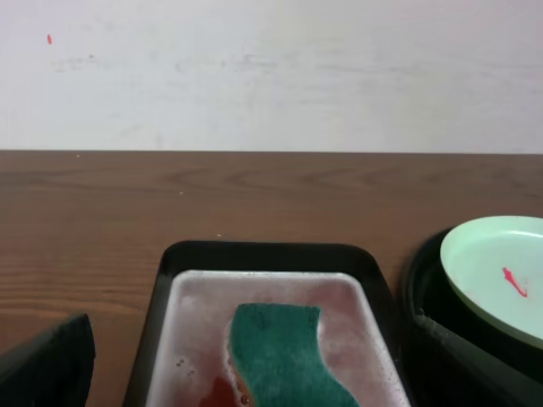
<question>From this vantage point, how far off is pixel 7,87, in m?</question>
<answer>0.50 m</answer>
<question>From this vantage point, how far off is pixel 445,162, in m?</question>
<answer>0.64 m</answer>
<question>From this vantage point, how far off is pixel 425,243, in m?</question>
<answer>0.40 m</answer>
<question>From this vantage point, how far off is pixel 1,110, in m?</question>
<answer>0.51 m</answer>
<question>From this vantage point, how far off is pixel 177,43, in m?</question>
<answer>0.50 m</answer>
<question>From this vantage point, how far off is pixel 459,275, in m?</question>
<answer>0.36 m</answer>
